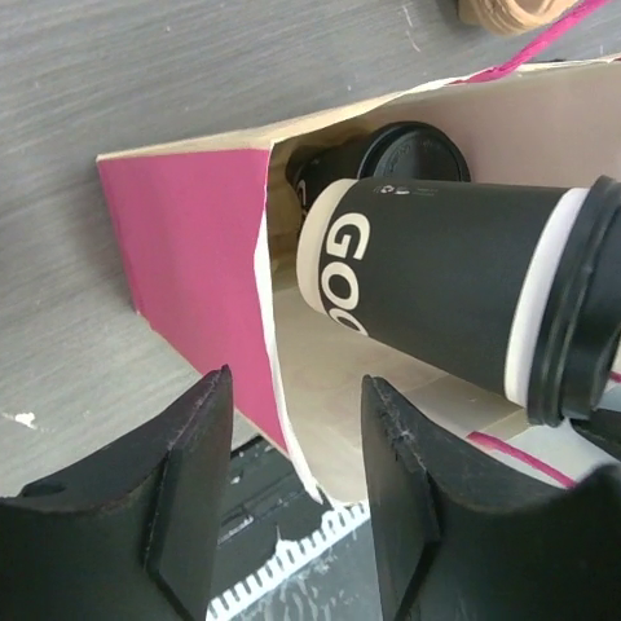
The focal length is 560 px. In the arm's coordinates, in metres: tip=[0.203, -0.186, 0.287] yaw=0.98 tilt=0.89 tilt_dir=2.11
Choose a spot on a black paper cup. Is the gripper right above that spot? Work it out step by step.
Black paper cup: at (488, 277)
Where the gripper would land: (117, 305)
Offset right in the image ≈ 0.067 m
Offset up in the image ≈ 0.027 m
Image right, in the arm's axes = (cos(yaw), sin(yaw)) = (cos(0.98), sin(0.98)) = (0.557, 0.830)
Image up, in the arm's axes = (-sin(yaw), cos(yaw)) = (-0.830, 0.557)
Move = offset right × image right + offset up × image up = 0.067 × (0.557, 0.830) + 0.027 × (-0.830, 0.557) = (0.015, 0.071) m
Target = tip + move = (0.203, -0.186) + (0.015, 0.071) = (0.218, -0.115) m
Length of the move = √(0.015² + 0.071²) = 0.073 m
Lined up (within 0.02 m)? 0.073 ≥ 0.02, so no
